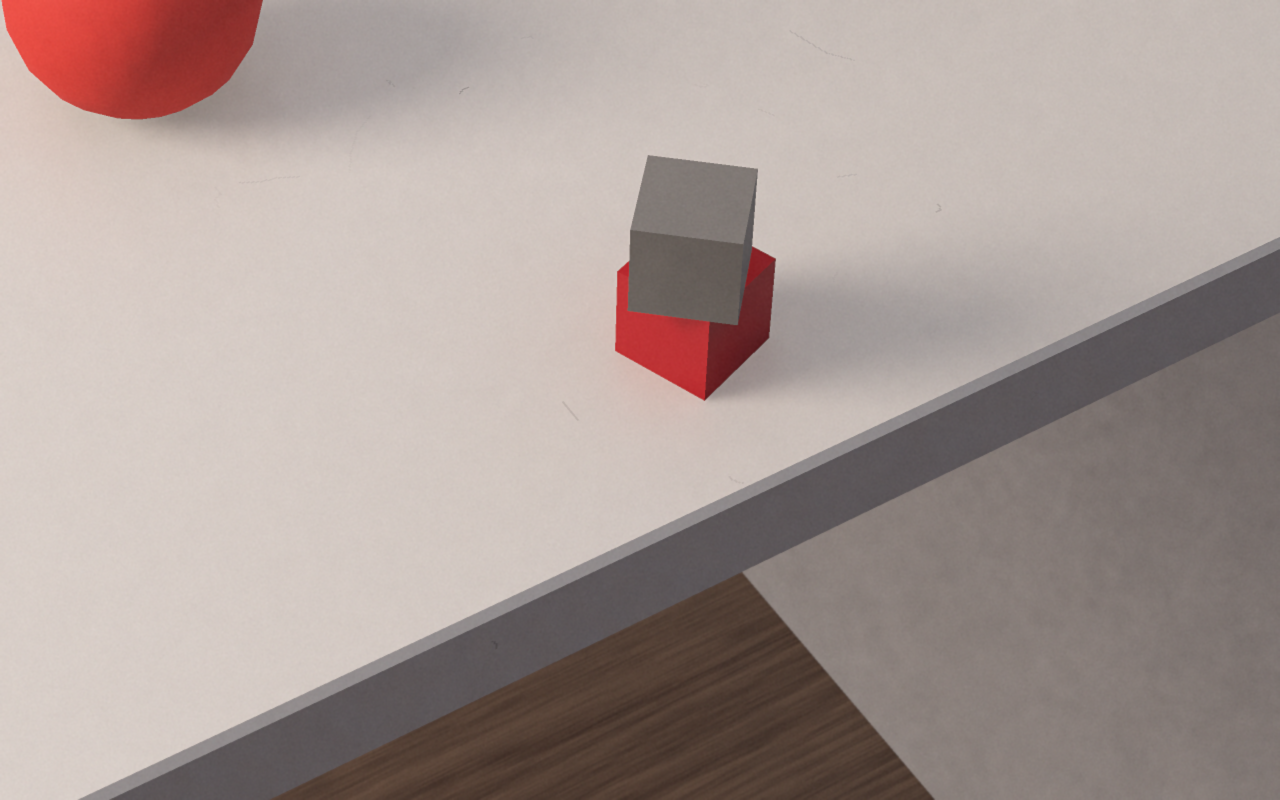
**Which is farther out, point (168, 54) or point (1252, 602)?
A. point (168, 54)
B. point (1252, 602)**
B

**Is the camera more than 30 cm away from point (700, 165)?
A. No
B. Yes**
B

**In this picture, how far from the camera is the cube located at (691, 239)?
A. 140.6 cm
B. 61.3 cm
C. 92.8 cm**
B

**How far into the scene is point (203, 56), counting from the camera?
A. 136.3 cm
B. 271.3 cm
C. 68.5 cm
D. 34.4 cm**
C

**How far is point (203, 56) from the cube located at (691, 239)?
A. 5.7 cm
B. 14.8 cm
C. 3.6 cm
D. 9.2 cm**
B

